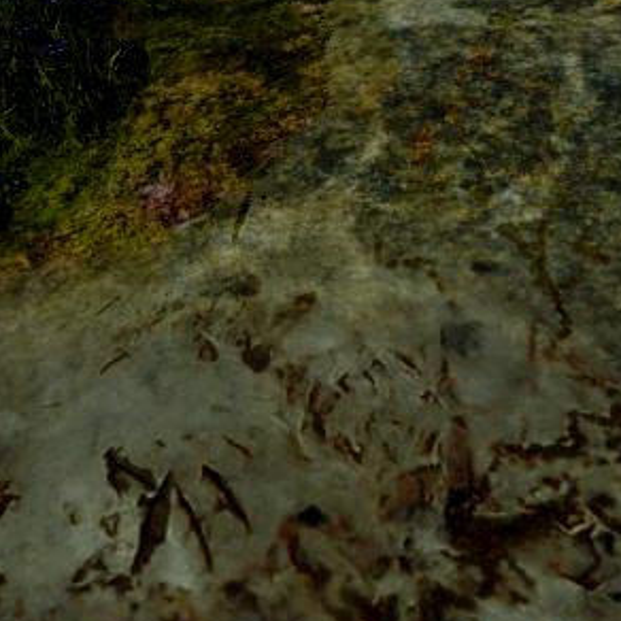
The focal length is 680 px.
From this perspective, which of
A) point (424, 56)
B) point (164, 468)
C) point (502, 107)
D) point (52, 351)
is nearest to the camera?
point (164, 468)

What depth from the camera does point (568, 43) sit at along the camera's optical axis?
12.7ft

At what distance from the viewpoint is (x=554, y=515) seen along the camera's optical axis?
2294 mm

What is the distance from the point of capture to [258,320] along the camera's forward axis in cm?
286

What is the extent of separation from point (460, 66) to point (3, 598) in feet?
11.1

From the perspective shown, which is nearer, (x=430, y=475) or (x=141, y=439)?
(x=430, y=475)

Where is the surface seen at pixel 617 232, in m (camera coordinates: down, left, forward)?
(-0.34, -1.24, 2.97)

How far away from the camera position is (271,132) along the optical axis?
3667 mm

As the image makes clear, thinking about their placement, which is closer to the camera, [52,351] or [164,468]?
[164,468]

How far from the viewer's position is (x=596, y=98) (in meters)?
3.54

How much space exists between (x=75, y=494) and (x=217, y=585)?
62 cm

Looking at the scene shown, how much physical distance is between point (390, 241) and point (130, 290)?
1184 millimetres

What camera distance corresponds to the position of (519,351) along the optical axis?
2660 mm

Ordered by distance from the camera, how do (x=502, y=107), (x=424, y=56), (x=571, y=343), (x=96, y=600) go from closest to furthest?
(x=96, y=600) < (x=571, y=343) < (x=502, y=107) < (x=424, y=56)

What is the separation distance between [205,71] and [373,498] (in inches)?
115

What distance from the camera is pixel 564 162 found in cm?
327

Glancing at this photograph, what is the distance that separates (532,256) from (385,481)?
1160 millimetres

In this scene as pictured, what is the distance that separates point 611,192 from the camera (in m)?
3.12

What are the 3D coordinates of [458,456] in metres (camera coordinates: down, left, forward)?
(0.46, -0.47, 2.43)

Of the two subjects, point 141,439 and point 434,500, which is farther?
point 141,439

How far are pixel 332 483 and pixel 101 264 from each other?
1.52m

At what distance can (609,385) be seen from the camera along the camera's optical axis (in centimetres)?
253

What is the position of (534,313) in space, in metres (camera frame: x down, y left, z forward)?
(-0.01, -0.83, 2.76)
